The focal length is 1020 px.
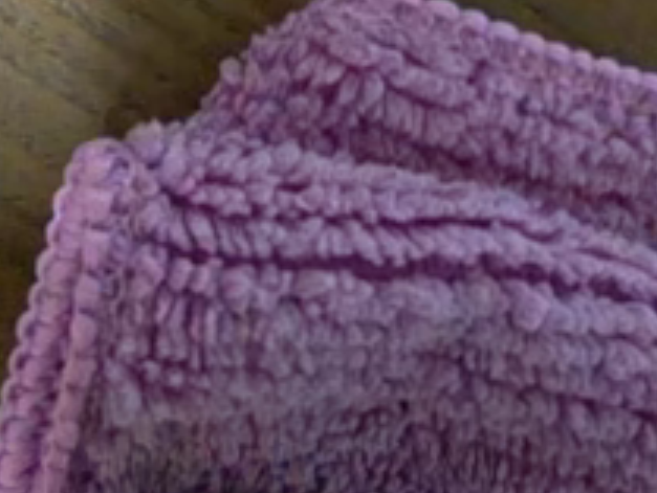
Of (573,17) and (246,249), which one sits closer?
(246,249)

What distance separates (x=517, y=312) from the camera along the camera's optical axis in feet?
0.314

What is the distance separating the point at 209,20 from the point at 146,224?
2.1cm

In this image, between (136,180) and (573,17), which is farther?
(573,17)

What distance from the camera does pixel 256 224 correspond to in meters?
0.085

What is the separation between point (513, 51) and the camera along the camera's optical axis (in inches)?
3.88

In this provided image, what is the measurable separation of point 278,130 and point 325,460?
3.0 centimetres

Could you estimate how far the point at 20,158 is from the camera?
85mm

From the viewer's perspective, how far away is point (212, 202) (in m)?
0.083

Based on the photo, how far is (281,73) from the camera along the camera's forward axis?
91 mm

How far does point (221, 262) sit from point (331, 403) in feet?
0.055

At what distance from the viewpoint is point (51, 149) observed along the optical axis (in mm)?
87

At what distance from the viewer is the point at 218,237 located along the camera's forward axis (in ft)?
0.274

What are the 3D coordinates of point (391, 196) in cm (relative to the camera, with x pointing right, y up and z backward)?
(0.5, 0.5, -9.2)

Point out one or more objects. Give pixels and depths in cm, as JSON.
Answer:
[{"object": "doubled hem", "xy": [278, 218], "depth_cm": 8.6}]

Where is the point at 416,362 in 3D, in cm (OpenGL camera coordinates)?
(0.7, -1.0, -9.3)

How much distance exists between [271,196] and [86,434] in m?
0.025
